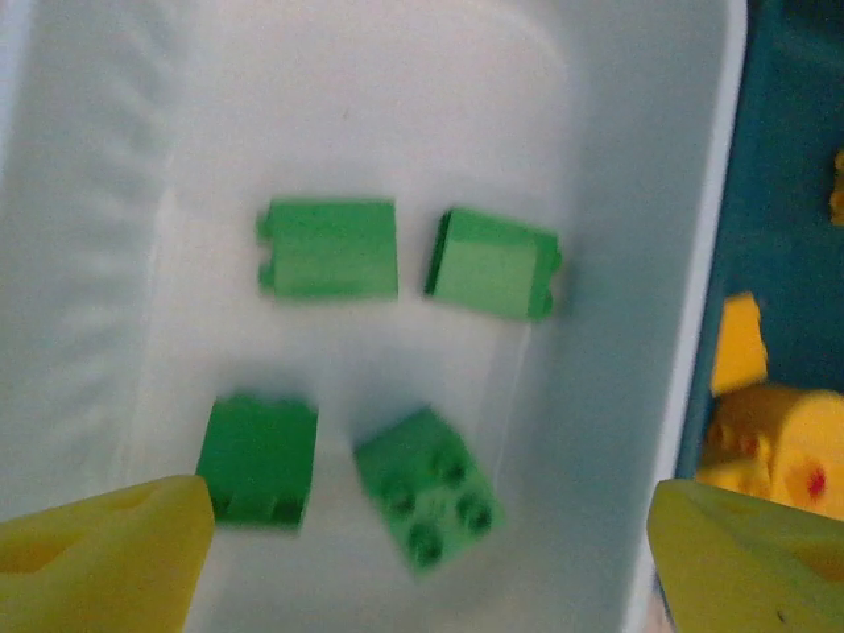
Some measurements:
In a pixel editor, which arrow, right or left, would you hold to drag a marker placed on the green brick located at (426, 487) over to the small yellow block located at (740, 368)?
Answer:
Right.
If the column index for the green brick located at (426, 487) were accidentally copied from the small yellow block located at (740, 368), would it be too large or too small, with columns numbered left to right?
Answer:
Too large.
